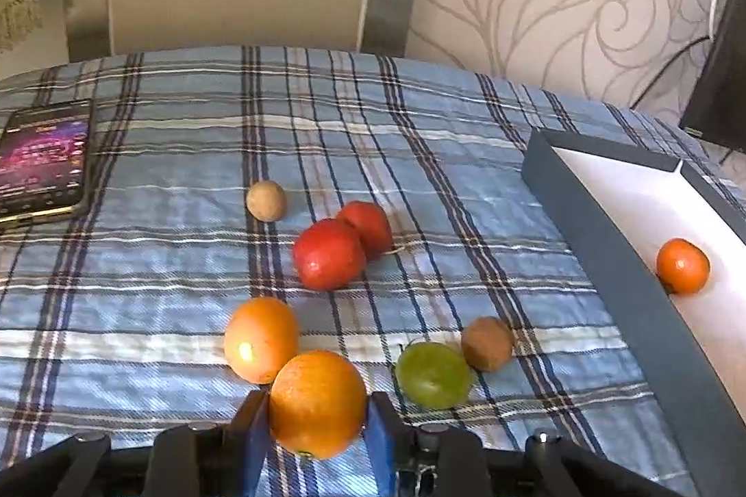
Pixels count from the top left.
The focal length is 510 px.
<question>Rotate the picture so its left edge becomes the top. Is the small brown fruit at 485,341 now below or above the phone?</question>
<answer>below</answer>
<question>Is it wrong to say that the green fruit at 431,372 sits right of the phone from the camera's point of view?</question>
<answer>no</answer>
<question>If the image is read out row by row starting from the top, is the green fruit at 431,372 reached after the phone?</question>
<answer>yes</answer>
